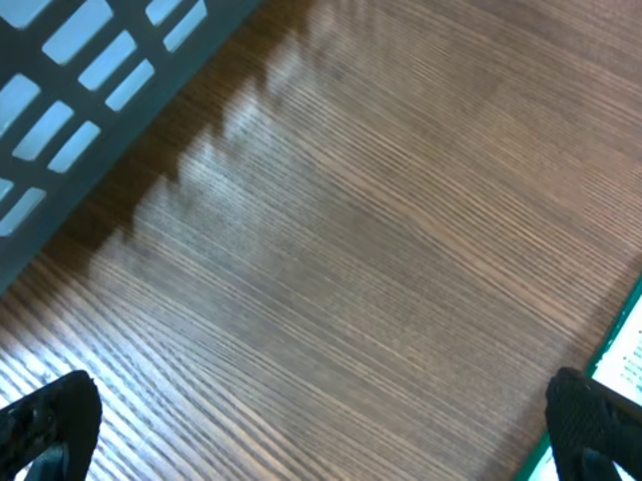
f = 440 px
> I want to know how far the spot at pixel (278, 67) is from the camera. [centimeters] Tell me briefly.
Roughly 24.7 centimeters.
> In this picture, how far from the camera is the spot at pixel (462, 287), in centimeters? Tell me briefly.
22.5 centimeters from the camera.
> Give the depth of the spot at pixel (599, 333) relative to the camera. [centimeters] Tell me briefly.
Roughly 21.8 centimeters from the viewpoint.
> the spot at pixel (42, 454) or the spot at pixel (439, 99) nearer to camera
Answer in a sentence.
The spot at pixel (42, 454) is closer.
> Tell me if the spot at pixel (595, 297) is nearer to the camera than 10 centimeters. Reply YES or NO.
NO.
> camera to the spot at pixel (289, 346) distance pls
[centimeters] Answer in a sentence.
It's roughly 22.5 centimeters from the lens.
